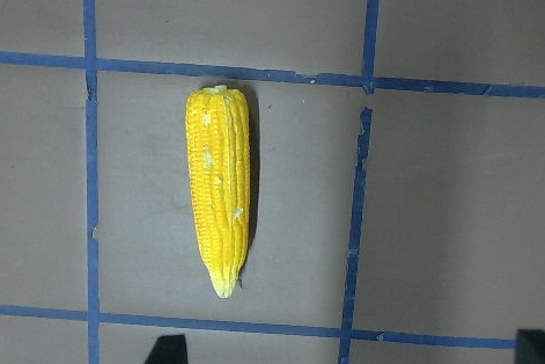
[request] how far do the fingers have to go forward to get to the corn
[reply] 267 mm
[request] Please tell me how far I should go up or down in the end effector's frame to center on the corn.
[reply] up: 31 mm
[request] How far must the arm move sideways so the gripper is aligned with the corn?
[reply] left: 81 mm
